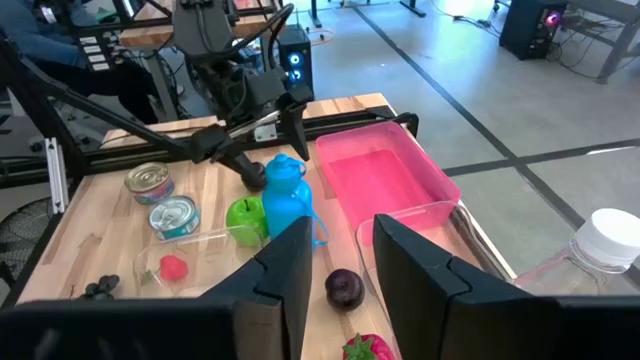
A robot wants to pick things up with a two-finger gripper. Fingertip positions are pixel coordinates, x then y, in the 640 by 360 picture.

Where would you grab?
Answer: [[156, 271], [192, 269]]

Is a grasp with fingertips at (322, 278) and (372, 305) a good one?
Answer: Yes

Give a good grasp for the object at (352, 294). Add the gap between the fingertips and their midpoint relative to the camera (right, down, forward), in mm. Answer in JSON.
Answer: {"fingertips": [[318, 294], [370, 296]], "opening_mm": 74, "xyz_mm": [38, 169, 466]}

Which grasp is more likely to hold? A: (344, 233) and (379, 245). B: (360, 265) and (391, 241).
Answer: A

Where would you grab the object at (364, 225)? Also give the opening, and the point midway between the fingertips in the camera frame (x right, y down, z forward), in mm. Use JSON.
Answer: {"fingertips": [[349, 238], [372, 244]], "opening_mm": 34, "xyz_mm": [61, 93, 468]}

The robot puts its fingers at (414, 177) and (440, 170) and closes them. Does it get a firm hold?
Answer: Yes

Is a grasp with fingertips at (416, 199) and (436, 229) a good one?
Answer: Yes

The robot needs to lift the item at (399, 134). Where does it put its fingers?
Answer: [[335, 212], [355, 200]]

